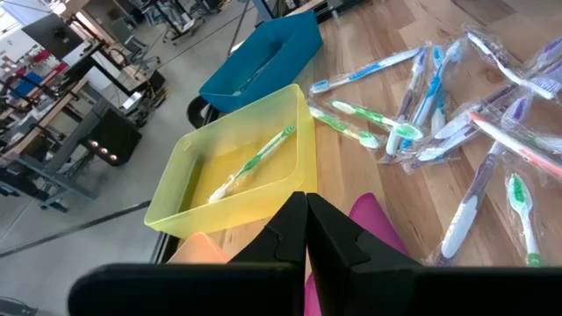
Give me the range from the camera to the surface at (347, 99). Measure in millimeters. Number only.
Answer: 463
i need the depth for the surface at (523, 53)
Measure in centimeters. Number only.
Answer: 33.7
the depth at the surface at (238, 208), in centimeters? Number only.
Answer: 37.1
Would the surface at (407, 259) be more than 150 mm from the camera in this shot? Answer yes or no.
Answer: No
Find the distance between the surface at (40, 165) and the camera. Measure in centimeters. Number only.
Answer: 288.7
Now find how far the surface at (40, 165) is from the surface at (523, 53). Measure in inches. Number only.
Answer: 148.6
